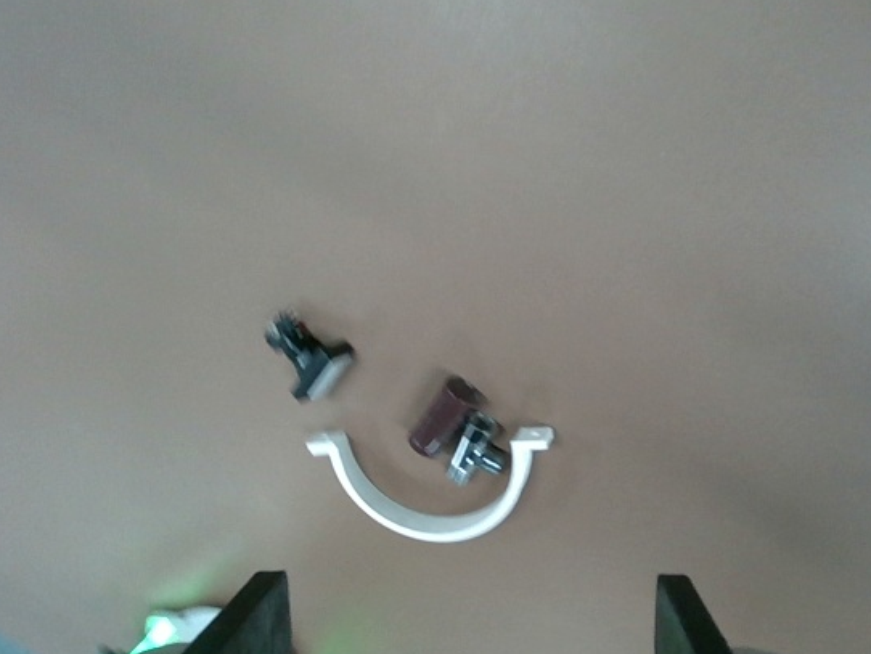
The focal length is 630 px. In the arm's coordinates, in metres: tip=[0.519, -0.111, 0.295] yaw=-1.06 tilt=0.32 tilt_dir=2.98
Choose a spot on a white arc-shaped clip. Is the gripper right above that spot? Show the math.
White arc-shaped clip: pixel (436, 529)
Spot straight below the gripper: (580, 323)
Offset right in the picture ≈ -0.114 m
Offset up in the picture ≈ -0.178 m
Picture right, in the arm's axes = (cos(yaw), sin(yaw)) = (cos(-1.06), sin(-1.06)) = (0.489, -0.872)
Picture up, in the arm's axes = (-sin(yaw), cos(yaw)) = (0.872, 0.489)
Move = offset right × picture right + offset up × picture up = -0.114 × (0.489, -0.872) + (-0.178) × (0.872, 0.489) = (-0.211, 0.012) m
Target = tip + move = (0.519, -0.111) + (-0.211, 0.012) = (0.308, -0.099) m
Length of the move = √((-0.211)² + 0.012²) = 0.211 m
Lined up (within 0.02 m)? 0.211 ≥ 0.02, so no
